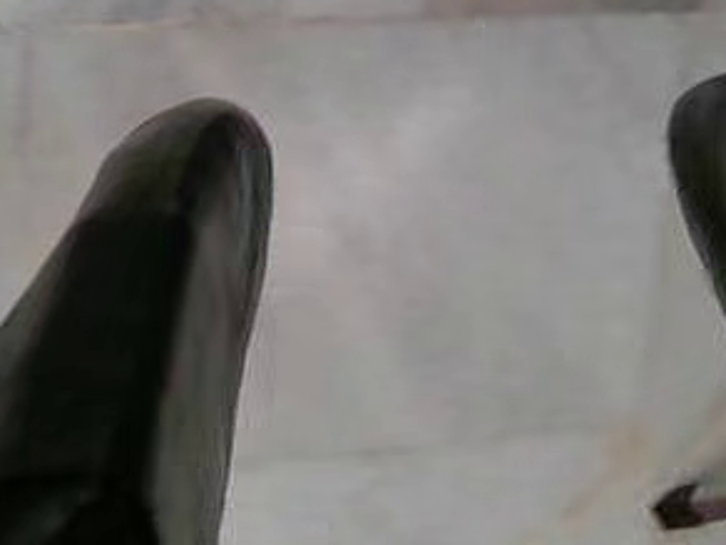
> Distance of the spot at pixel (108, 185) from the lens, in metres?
about 0.091 metres
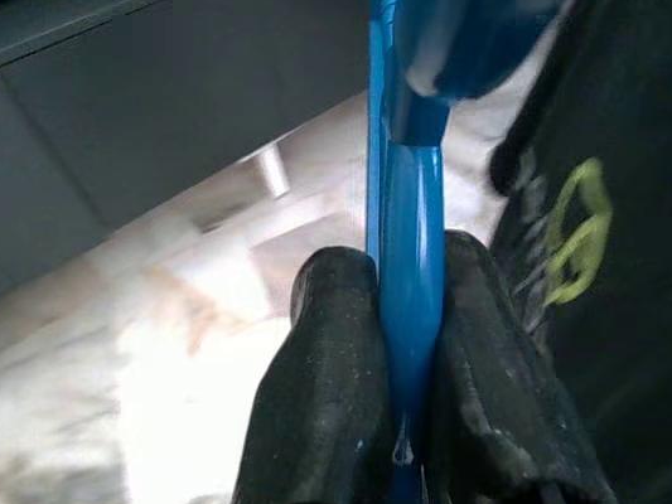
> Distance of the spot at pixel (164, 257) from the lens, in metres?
about 1.133 metres
